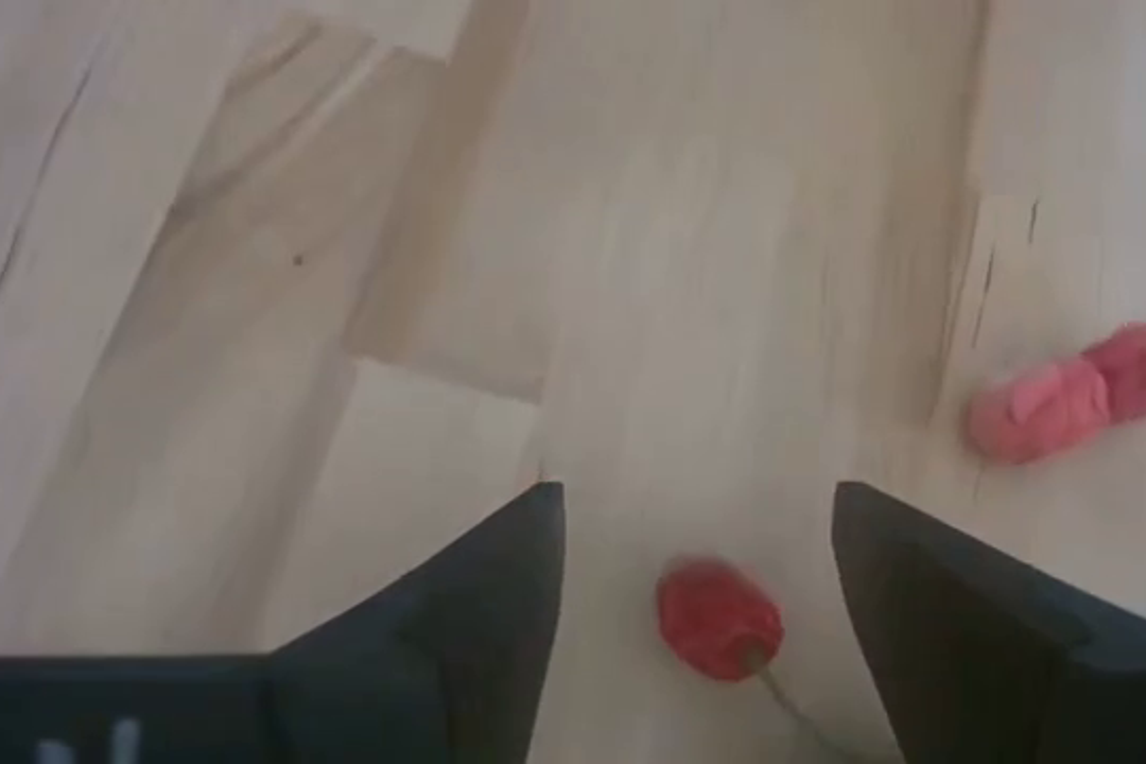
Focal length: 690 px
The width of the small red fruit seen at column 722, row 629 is 2.7 centimeters.
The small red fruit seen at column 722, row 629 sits 13.6 centimeters from the camera.
